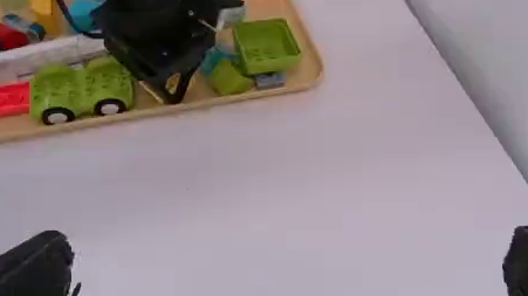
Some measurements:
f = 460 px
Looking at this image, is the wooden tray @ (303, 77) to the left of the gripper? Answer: no
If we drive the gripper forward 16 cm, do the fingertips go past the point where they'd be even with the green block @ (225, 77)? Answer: no
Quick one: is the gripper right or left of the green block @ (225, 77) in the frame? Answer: right
